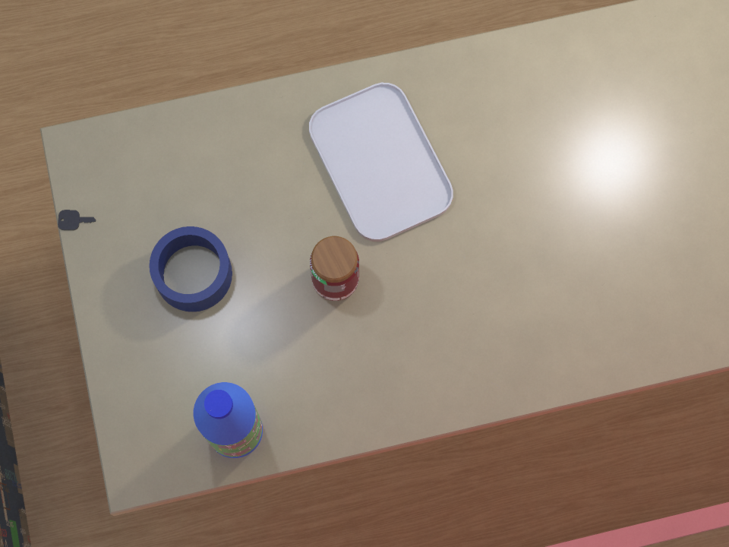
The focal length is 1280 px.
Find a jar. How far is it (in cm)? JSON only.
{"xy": [334, 268], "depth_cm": 151.9}
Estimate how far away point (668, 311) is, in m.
1.61
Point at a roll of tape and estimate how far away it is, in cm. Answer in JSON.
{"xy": [181, 241], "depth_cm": 160.5}
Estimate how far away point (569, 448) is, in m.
2.24
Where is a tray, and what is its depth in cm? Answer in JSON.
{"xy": [380, 162], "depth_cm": 165.8}
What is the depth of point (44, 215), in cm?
234.6
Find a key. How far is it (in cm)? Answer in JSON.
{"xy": [72, 219], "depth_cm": 163.4}
